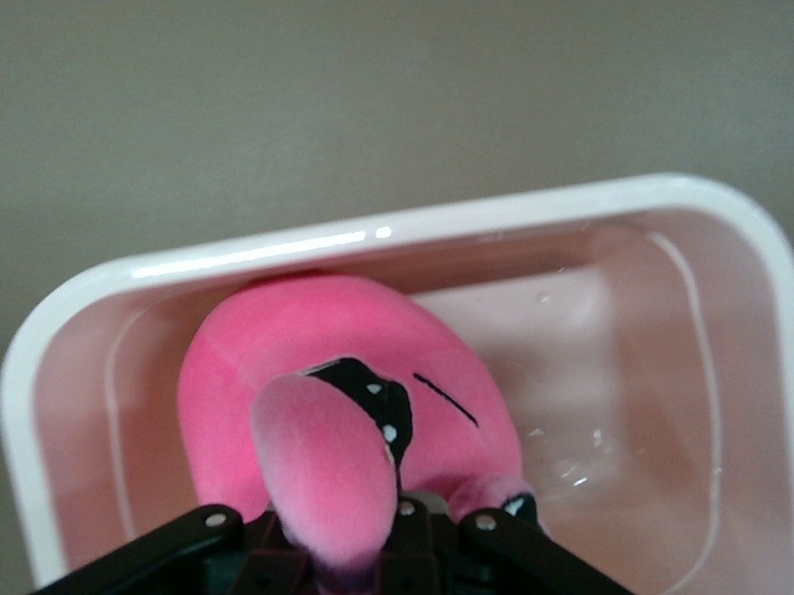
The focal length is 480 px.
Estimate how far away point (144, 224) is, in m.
0.33
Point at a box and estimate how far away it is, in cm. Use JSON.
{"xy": [624, 306], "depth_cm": 31.5}
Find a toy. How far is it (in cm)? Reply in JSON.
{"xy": [365, 402], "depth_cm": 14.9}
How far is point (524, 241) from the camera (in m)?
0.31
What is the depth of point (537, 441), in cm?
34.8
